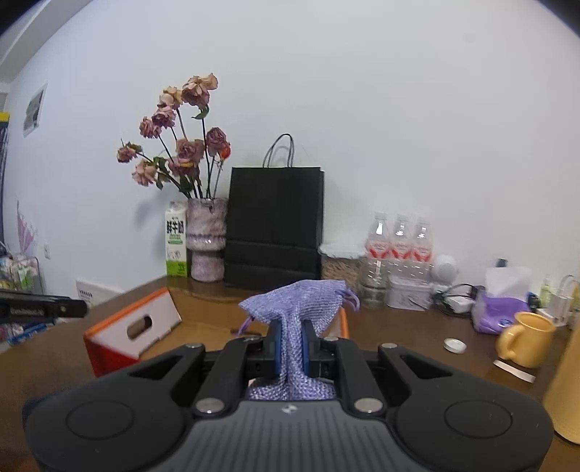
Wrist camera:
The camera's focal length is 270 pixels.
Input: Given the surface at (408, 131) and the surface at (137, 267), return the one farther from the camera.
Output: the surface at (137, 267)
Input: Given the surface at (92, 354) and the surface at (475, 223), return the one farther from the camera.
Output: the surface at (475, 223)
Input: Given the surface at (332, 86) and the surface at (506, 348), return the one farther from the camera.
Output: the surface at (332, 86)
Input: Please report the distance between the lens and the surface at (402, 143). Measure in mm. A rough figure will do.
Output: 675 millimeters
